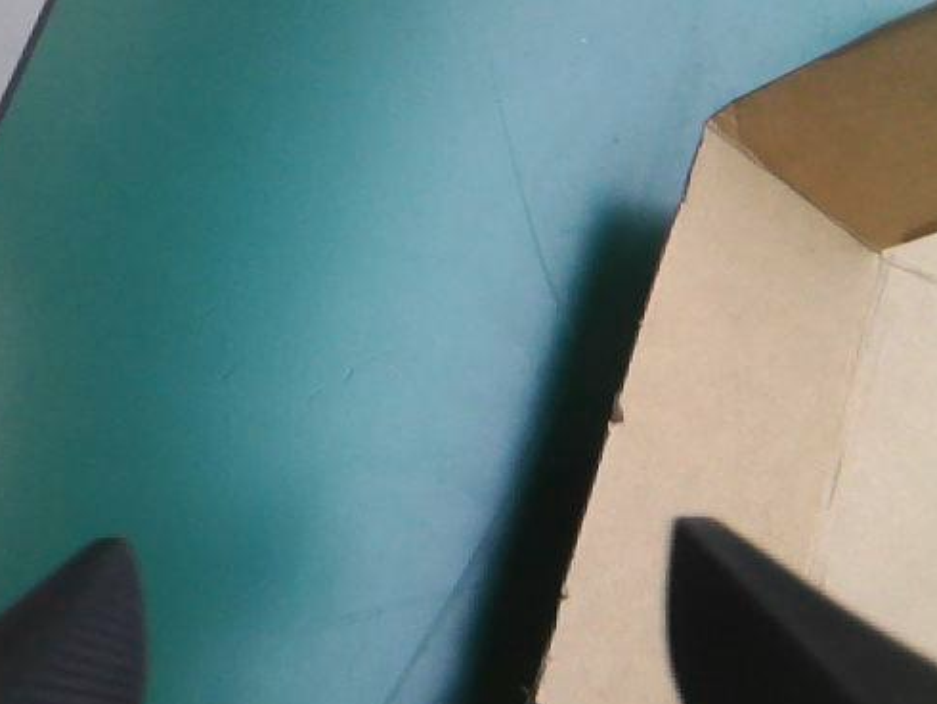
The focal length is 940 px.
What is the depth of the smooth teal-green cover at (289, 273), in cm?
27.4
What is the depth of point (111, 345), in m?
0.266
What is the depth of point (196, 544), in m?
0.265
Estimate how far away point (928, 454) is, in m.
0.326
